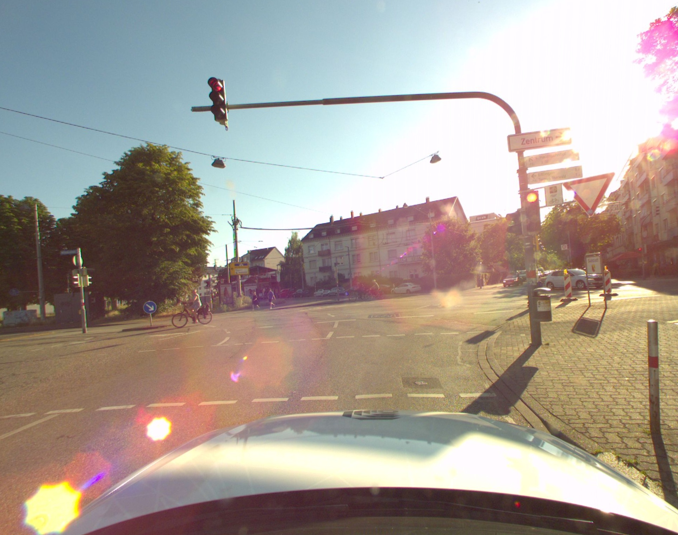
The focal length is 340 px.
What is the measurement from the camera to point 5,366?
9911 millimetres

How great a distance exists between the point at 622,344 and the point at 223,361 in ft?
25.4

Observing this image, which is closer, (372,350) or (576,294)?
(372,350)

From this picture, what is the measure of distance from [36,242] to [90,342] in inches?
1357

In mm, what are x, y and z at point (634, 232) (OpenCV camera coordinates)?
(48339, -5656, 52196)

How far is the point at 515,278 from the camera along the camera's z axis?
39.6m

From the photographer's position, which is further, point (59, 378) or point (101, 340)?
point (101, 340)

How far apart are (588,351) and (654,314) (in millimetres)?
4578

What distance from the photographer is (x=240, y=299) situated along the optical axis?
33.2 meters

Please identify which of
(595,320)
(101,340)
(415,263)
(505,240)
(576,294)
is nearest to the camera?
(595,320)

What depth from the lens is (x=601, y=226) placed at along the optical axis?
34.4 meters

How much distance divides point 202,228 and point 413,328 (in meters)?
28.1

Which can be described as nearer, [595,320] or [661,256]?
[595,320]

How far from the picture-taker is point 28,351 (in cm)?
1285

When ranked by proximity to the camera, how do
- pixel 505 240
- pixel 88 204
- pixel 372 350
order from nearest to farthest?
pixel 372 350 → pixel 88 204 → pixel 505 240

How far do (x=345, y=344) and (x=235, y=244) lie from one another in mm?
28008

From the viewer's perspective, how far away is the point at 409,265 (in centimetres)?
6762

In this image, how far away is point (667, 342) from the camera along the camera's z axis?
5.49 metres

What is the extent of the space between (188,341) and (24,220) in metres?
39.5

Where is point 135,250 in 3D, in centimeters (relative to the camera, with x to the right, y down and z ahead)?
(-1765, -141, 3153)

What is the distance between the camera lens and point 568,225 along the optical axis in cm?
4007

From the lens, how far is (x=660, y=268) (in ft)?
101

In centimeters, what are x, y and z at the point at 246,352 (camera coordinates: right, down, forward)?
(-217, 202, 829)
